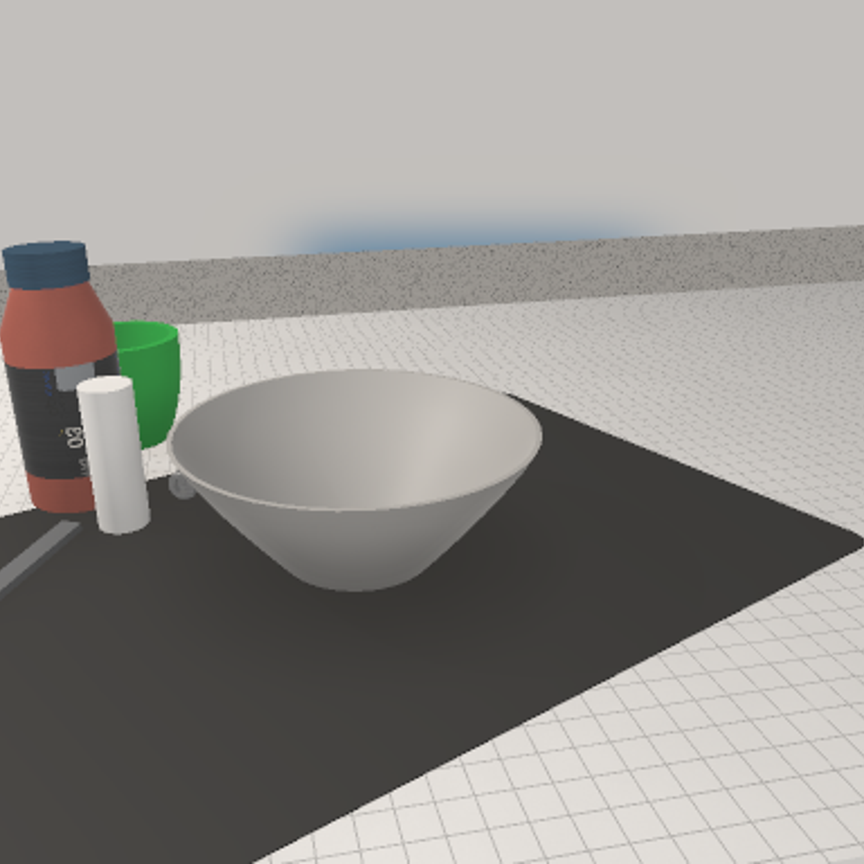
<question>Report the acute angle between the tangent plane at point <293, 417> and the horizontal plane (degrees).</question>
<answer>55</answer>
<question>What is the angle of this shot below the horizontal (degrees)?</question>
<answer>22</answer>
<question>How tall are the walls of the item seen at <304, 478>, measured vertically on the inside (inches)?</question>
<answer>2</answer>
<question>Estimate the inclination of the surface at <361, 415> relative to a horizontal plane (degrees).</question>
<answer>55</answer>
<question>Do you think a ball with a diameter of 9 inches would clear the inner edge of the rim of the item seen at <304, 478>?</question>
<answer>No</answer>
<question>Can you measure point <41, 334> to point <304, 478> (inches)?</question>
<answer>4</answer>
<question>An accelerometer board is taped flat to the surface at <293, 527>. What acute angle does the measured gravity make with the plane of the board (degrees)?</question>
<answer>33</answer>
